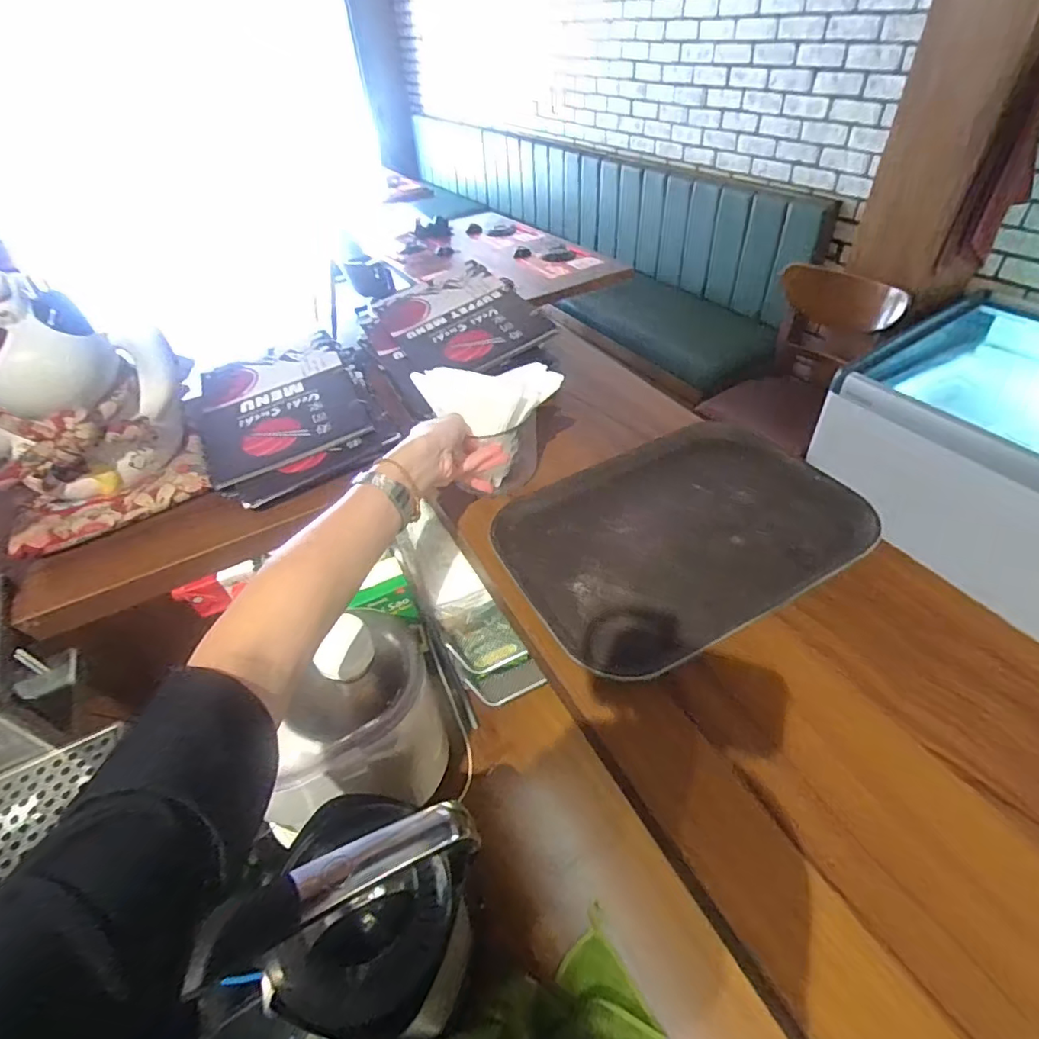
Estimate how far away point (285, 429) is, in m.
0.733
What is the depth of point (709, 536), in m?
0.547
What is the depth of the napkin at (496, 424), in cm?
61.4
